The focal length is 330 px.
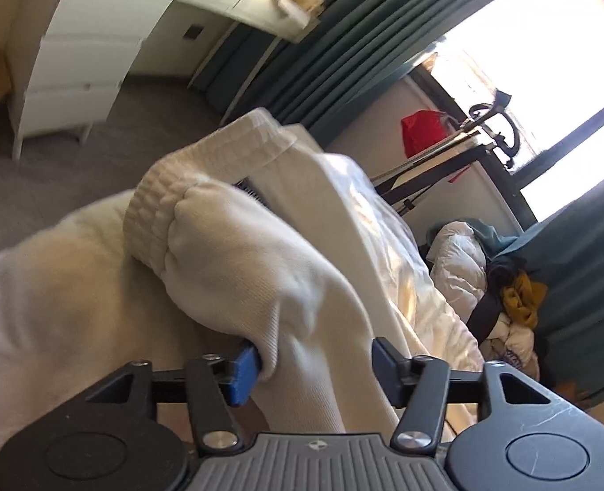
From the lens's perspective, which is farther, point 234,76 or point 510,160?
point 234,76

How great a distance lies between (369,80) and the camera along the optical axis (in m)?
1.438

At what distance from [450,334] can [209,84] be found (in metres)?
1.861

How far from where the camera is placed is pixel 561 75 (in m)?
1.186

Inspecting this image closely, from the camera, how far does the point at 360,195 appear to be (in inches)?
22.06

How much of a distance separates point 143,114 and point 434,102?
141.9 centimetres

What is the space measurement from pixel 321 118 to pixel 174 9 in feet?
3.117

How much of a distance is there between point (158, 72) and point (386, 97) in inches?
48.03

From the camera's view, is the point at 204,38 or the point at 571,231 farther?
the point at 204,38

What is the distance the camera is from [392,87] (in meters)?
1.509

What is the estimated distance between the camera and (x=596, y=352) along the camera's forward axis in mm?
1306

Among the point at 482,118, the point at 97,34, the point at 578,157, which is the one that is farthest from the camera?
the point at 578,157

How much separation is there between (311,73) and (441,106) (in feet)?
2.259

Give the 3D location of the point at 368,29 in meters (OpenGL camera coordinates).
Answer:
(0.320, 1.106, -1.393)

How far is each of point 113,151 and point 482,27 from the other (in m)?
1.890

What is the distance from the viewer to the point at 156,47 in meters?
1.308

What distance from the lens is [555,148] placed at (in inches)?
52.08

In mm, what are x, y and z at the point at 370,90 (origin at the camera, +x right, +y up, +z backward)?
(327, 763, -1470)

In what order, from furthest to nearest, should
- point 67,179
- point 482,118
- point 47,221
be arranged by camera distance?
1. point 482,118
2. point 67,179
3. point 47,221

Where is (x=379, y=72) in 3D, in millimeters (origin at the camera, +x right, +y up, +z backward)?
(360, 832, -1399)

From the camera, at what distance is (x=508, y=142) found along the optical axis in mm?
1065

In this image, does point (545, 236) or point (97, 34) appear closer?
point (97, 34)

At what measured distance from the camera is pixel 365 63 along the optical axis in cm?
143.0
